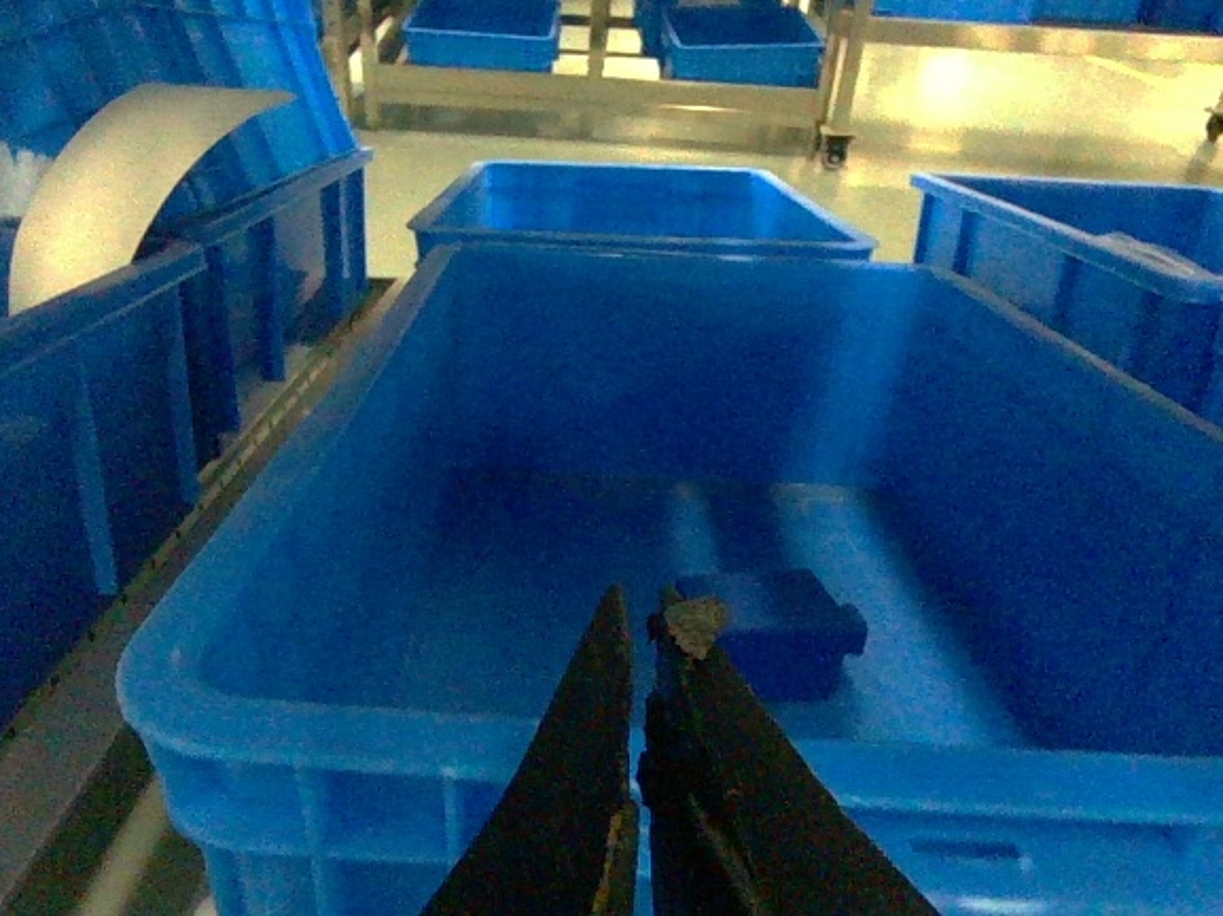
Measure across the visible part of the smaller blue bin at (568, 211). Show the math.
Physical size ≈ 33.2 cm
Edges: (418, 212), (825, 210)
Size in pixels = √((825 − 418)² + (212 − 210)²) = 407 px
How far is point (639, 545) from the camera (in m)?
0.527
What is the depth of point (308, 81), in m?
0.825
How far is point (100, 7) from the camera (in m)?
0.516
